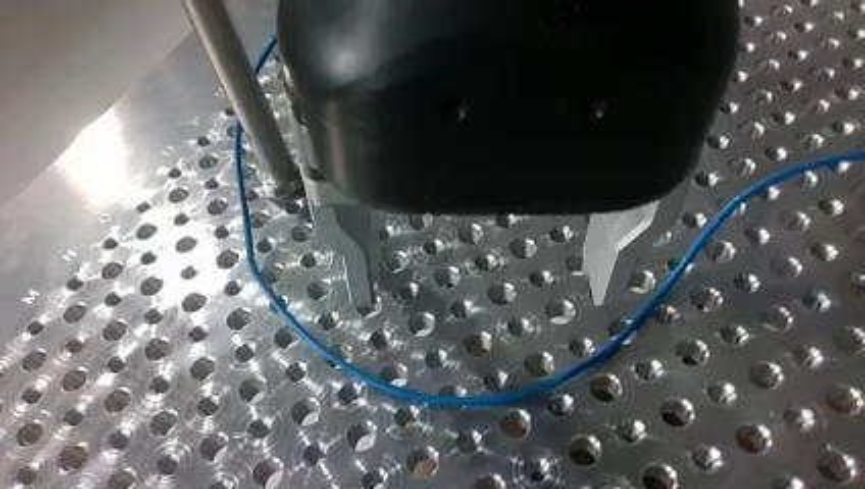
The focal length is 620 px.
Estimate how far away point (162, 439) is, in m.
0.19
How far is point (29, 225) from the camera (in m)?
0.26
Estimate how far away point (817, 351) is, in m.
0.18
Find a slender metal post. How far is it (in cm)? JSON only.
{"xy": [215, 25], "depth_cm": 19.0}
